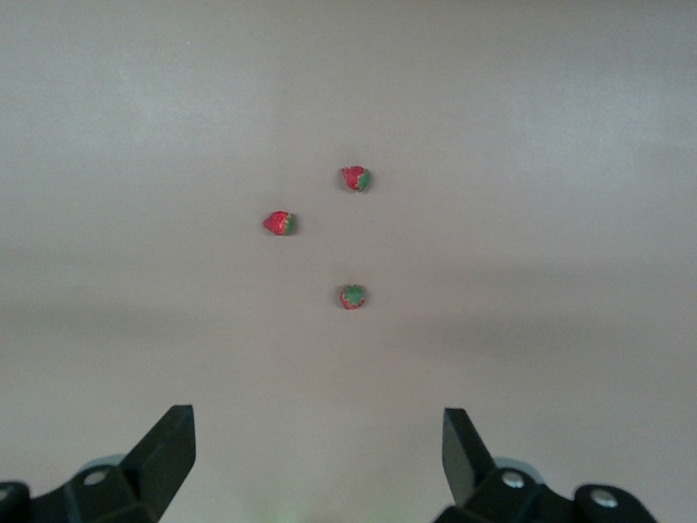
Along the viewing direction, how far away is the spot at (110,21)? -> 49.6 centimetres
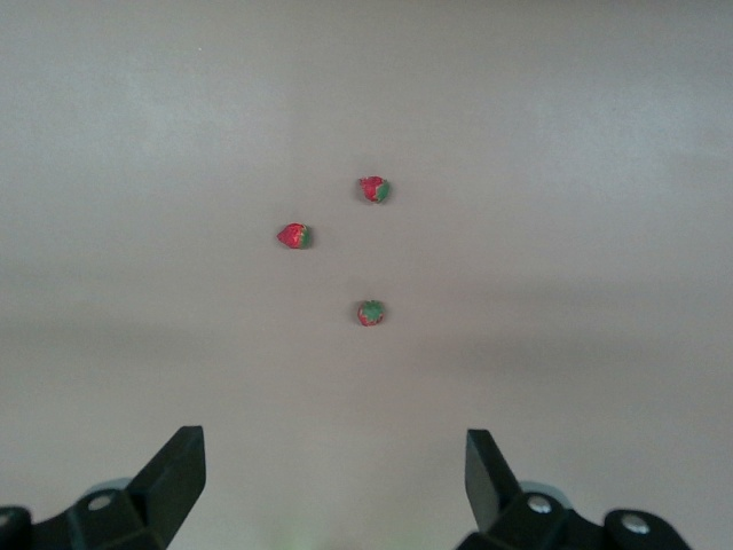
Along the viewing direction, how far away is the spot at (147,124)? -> 52.6 centimetres
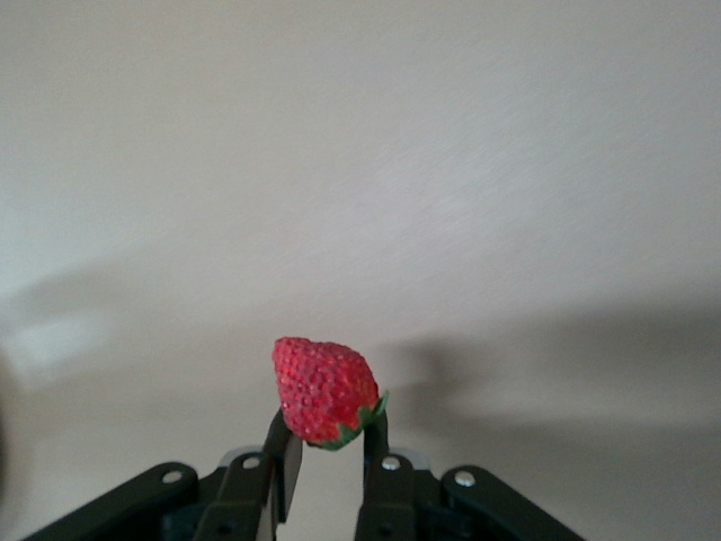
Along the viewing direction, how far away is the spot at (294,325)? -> 22.3 centimetres
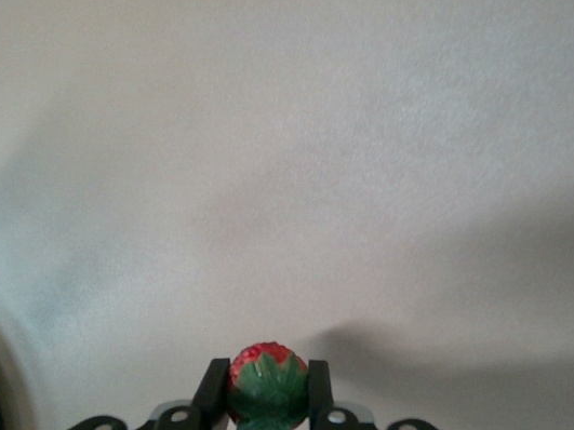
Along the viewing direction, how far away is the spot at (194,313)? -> 22.1 centimetres
